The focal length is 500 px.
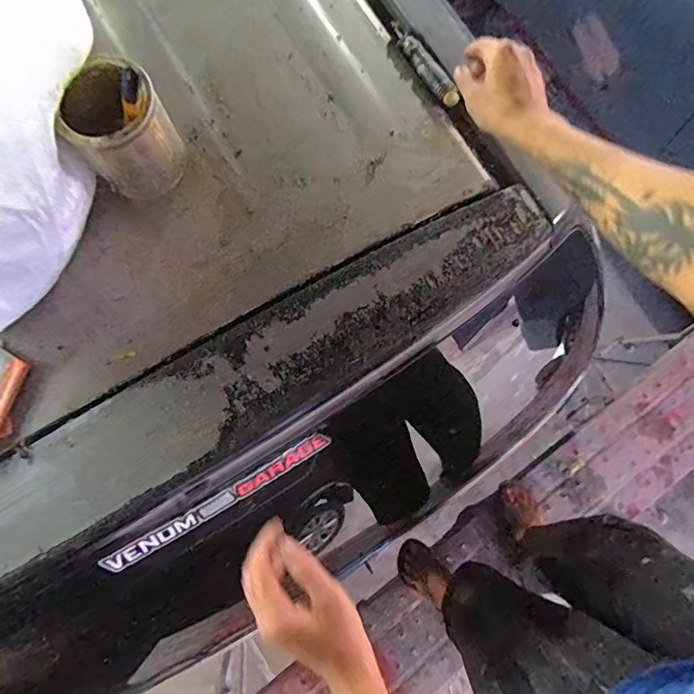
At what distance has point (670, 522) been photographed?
7.071 feet

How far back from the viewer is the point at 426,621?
1212mm

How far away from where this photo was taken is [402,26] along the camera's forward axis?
647mm

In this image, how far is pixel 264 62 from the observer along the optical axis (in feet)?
2.027

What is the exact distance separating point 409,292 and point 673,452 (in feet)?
3.740

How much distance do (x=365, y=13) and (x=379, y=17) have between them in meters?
0.020

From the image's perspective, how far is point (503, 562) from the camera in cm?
120.3

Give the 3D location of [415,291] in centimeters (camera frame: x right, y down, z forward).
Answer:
(7.9, -6.4, 56.8)

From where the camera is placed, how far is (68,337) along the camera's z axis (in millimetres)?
545

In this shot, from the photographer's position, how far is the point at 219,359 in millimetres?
542

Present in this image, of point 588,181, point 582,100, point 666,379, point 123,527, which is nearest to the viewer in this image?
point 588,181

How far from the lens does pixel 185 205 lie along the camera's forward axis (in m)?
0.576

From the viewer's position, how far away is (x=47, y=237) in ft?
1.569

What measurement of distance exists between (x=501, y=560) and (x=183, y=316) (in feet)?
3.354

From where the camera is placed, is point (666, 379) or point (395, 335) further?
point (666, 379)

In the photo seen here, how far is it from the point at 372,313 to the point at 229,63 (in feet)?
1.186

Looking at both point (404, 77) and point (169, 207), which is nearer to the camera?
point (169, 207)

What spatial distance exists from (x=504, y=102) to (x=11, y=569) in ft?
2.236

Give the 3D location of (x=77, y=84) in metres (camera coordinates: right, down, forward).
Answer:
(-0.260, -0.254, 0.479)

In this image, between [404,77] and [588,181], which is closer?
[588,181]

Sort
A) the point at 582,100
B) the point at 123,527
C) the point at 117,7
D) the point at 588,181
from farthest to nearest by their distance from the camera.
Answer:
the point at 582,100
the point at 117,7
the point at 123,527
the point at 588,181

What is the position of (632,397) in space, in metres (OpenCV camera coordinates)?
(0.776, 0.138, 1.345)

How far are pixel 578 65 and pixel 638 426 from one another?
62.56 inches
